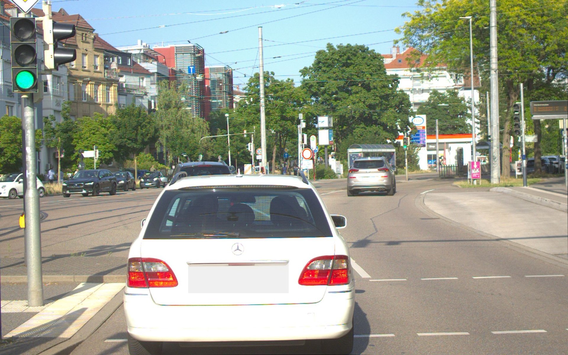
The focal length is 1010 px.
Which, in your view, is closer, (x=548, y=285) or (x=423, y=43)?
(x=548, y=285)

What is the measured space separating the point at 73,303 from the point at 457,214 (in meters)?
17.5

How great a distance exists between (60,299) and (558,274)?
21.6 feet

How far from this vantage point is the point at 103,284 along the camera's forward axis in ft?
42.9

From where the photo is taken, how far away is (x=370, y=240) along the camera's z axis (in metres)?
20.3

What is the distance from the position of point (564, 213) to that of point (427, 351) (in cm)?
1778

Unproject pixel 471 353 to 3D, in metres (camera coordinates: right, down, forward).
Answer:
(1.57, 1.47, 8.38)

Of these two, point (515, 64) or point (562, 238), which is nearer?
point (562, 238)

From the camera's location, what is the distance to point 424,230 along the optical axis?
2229 centimetres

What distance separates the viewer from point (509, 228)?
859 inches

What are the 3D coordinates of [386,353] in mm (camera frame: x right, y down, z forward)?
(866, 1478, 8411)

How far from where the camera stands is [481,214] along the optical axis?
87.4ft

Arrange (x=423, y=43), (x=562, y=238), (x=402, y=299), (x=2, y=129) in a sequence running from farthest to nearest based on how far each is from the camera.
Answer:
(x=2, y=129), (x=423, y=43), (x=562, y=238), (x=402, y=299)

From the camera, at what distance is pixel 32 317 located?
417 inches

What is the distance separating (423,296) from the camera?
11809mm

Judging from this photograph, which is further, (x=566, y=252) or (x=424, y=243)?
(x=424, y=243)

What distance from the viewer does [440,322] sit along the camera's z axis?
9.93 m

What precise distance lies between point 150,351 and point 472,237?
13.9 meters

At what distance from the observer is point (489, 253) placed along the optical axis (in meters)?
16.8

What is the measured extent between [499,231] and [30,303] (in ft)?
40.1

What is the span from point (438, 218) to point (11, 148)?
50.2 m

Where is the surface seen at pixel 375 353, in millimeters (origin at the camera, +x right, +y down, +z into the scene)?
(774, 1471, 8371)

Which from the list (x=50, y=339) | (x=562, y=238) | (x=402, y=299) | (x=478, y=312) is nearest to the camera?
(x=50, y=339)
